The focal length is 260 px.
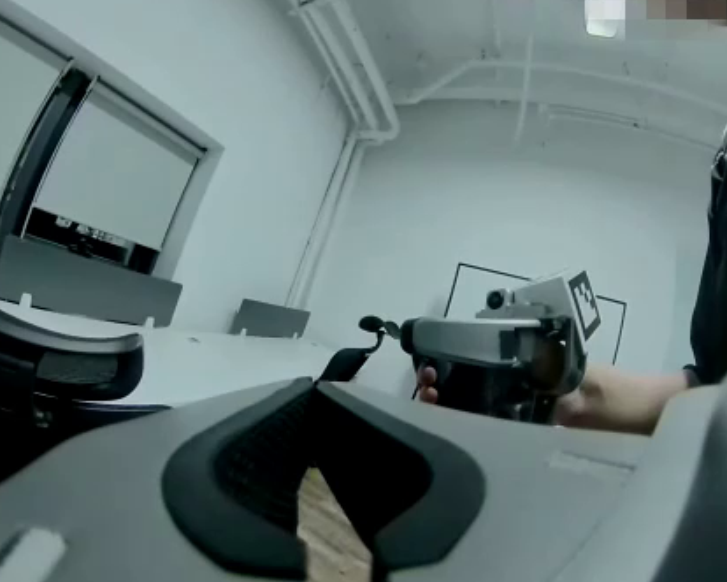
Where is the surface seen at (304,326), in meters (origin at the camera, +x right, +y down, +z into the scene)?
(-0.492, 0.307, 2.227)

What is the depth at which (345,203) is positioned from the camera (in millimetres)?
2393

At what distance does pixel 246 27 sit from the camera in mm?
981

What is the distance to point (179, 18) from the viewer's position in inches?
25.84

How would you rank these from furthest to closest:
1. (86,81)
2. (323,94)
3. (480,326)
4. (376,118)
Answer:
(376,118) > (323,94) > (86,81) > (480,326)

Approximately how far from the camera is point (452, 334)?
0.583 ft

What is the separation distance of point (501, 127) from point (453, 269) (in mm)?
1473

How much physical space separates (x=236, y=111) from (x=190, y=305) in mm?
1153

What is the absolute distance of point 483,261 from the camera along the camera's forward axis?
2.069 m

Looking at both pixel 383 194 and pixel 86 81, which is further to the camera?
pixel 383 194

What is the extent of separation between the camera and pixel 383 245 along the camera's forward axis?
7.521ft

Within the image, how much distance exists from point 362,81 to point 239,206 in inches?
61.00

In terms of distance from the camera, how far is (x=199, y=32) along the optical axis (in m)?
0.775

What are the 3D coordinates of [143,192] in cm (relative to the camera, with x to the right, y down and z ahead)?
(-112.0, -48.5, 100.3)

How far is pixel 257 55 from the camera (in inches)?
44.49

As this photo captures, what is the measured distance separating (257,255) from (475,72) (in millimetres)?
2599

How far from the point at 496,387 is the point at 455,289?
1744 millimetres

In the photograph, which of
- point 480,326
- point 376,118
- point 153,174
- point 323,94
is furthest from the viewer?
point 376,118

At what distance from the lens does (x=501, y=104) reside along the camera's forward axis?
2193mm

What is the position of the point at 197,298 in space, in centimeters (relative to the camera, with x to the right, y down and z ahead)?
(-93.4, 6.3, 132.6)

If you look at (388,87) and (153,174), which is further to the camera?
(388,87)

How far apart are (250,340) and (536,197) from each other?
2.462 meters

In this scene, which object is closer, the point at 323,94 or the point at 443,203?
the point at 323,94
